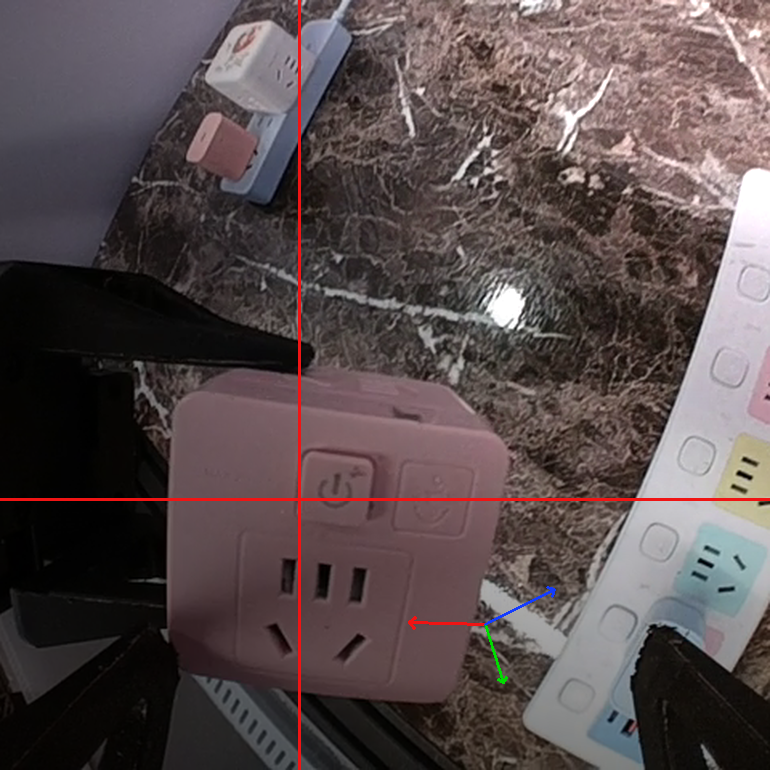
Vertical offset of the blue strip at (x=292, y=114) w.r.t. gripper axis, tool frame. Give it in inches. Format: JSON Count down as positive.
{"down_in": -4.4}

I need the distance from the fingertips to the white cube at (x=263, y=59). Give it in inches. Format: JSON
{"value_in": 15.6}

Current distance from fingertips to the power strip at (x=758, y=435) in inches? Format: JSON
{"value_in": 7.5}

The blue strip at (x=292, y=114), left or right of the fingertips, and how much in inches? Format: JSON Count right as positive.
{"right_in": -3.6}

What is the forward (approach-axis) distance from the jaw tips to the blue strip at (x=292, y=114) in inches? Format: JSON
{"value_in": 15.3}

